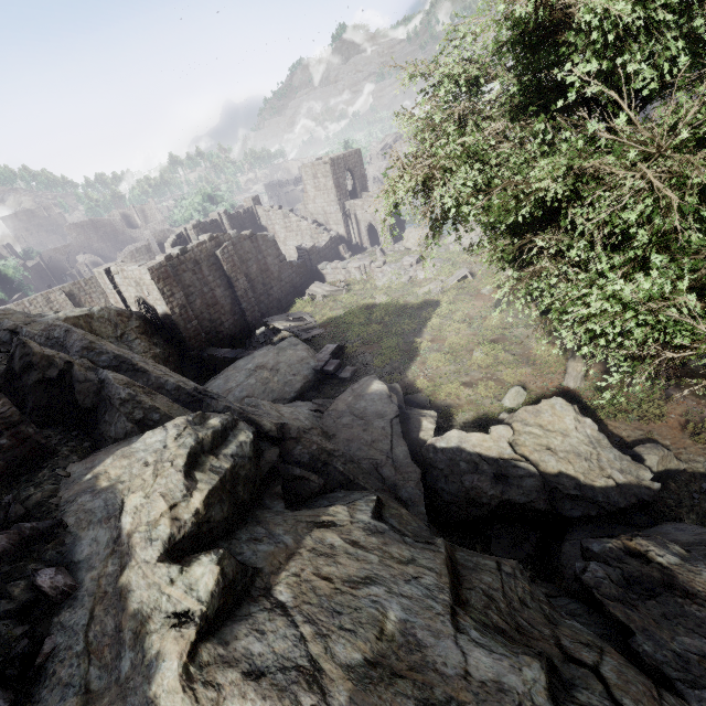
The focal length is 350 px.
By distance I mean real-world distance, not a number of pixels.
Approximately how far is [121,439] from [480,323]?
16387 mm

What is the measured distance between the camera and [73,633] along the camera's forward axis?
3.88m

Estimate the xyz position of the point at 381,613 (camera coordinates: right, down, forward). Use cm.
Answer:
(29, 273, 369)

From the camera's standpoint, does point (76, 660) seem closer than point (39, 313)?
Yes

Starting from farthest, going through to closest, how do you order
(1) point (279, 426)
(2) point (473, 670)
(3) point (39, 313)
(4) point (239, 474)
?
(3) point (39, 313) > (1) point (279, 426) > (4) point (239, 474) > (2) point (473, 670)

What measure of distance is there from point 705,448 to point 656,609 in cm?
773

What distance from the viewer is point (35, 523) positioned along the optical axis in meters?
4.99

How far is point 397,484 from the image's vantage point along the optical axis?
30.3 ft

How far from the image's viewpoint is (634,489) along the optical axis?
26.0ft

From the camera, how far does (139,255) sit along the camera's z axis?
149 feet

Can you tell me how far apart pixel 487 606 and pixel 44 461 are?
25.6 ft

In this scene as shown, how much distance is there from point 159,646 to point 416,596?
271 centimetres

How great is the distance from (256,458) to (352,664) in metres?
4.54

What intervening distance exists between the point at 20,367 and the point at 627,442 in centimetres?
1608

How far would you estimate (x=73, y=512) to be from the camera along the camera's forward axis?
5445 millimetres

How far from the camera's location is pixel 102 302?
3725 cm

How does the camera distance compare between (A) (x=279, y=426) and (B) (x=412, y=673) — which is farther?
(A) (x=279, y=426)

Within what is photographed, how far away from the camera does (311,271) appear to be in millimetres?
32938

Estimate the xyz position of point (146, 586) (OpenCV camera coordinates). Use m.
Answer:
(-2.44, 2.75, 4.16)

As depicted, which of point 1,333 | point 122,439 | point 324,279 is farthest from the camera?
point 324,279

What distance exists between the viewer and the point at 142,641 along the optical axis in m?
3.72

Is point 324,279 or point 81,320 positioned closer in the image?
point 81,320

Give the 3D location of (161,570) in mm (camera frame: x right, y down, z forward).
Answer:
(-2309, 2628, 4258)
